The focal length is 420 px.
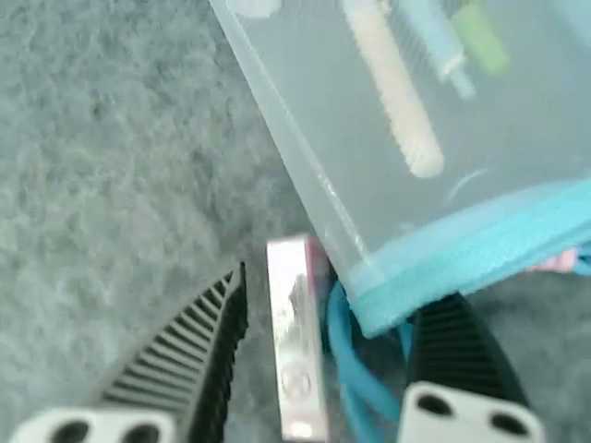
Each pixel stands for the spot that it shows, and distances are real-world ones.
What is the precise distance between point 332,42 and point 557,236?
0.10 metres

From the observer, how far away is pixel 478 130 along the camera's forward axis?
143 mm

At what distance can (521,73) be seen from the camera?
0.464ft

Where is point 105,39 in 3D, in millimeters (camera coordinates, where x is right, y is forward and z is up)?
(-76, 175, 76)

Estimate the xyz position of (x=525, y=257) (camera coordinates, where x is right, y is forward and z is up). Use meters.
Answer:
(0.066, 0.117, -0.010)

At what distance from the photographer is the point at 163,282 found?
6.31 inches

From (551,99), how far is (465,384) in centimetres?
10.3

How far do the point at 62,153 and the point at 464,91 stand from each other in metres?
0.16

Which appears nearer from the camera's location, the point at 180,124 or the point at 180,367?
the point at 180,367

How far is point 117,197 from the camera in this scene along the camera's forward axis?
0.17m

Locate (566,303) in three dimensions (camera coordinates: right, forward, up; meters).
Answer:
(0.088, 0.133, -0.026)

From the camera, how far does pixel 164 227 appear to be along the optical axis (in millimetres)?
162

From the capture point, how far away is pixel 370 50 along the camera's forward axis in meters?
0.15

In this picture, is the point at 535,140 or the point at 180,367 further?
the point at 535,140

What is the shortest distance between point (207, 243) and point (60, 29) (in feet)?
0.37

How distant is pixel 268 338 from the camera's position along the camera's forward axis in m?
0.15

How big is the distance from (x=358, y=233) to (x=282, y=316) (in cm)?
4.0

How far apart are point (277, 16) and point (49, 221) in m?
0.12

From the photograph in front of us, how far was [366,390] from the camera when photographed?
12.2 centimetres

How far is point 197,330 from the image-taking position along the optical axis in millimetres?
100

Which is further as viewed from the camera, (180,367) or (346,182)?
(346,182)
